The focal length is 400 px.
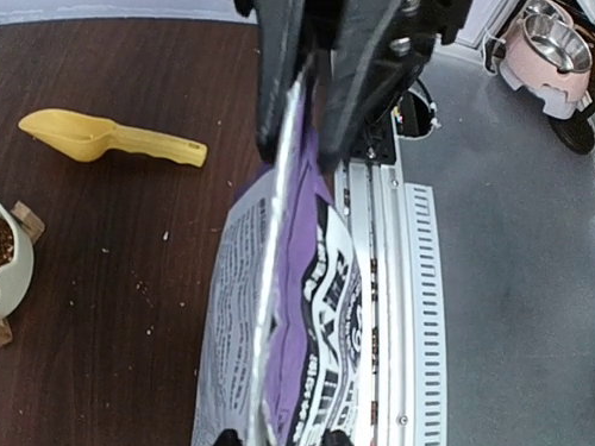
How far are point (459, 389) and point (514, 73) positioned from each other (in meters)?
0.508

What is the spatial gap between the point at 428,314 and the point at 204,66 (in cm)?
43.2

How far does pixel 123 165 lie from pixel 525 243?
0.523m

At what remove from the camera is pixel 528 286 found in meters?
0.459

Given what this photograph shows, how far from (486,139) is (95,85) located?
1.849ft

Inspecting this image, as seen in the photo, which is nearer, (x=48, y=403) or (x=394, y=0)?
(x=394, y=0)

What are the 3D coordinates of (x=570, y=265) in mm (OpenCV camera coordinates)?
(395, 57, 484)

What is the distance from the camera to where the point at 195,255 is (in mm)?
406

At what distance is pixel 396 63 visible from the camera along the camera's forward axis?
0.144 metres

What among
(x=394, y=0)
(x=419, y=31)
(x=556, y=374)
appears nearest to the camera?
(x=394, y=0)

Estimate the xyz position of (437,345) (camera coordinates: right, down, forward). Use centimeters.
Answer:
(15.5, 13.3, 40.8)

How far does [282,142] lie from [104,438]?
1.178 ft

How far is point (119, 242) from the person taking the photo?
398mm

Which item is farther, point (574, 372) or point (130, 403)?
point (574, 372)

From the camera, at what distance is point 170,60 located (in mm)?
514

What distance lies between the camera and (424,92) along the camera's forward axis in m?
0.559

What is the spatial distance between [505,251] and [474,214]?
64mm

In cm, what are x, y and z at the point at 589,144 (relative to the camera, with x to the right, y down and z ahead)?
(53.2, -14.8, 58.9)

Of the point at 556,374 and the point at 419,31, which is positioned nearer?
the point at 419,31

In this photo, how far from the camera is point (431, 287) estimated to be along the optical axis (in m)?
0.435

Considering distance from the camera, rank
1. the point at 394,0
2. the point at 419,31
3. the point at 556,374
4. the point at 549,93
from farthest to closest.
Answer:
1. the point at 549,93
2. the point at 556,374
3. the point at 419,31
4. the point at 394,0

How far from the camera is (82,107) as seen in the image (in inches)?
18.12

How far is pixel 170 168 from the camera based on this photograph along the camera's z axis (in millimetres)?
443
